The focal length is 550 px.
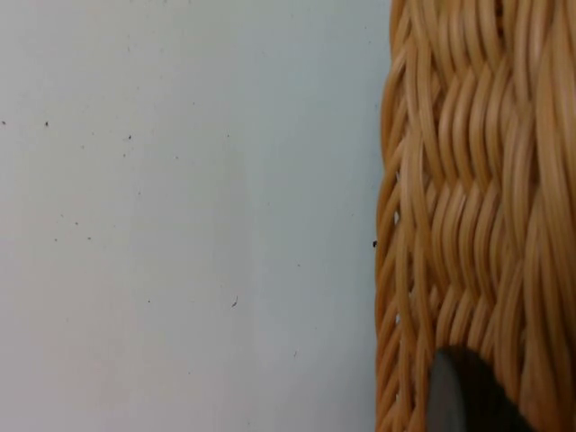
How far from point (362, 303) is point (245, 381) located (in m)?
0.08

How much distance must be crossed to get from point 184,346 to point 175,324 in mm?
11

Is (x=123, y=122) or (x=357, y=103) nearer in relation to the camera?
(x=123, y=122)

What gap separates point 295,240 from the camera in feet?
0.94

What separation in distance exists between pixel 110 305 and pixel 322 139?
13.7 cm

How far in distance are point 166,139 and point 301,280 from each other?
101 millimetres

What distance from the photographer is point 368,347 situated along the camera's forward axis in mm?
317

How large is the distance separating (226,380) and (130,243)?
0.08 m

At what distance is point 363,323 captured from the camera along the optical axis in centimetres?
31.3

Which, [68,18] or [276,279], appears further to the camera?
[276,279]

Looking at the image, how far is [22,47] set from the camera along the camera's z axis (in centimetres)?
20.6

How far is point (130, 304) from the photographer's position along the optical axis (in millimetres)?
234

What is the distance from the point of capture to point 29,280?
21.1cm

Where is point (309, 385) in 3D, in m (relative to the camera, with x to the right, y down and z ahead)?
(0.009, 0.085, 0.293)

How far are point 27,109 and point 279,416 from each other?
7.24 inches

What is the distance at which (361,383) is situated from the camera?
31.4 centimetres

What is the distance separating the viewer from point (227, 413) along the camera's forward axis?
0.869ft

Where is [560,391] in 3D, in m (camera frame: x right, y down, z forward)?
(0.052, 0.032, 0.108)

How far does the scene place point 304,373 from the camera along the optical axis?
29.1 cm

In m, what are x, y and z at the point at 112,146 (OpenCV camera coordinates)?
(-0.073, -0.033, 0.227)

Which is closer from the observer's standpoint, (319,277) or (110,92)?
(110,92)
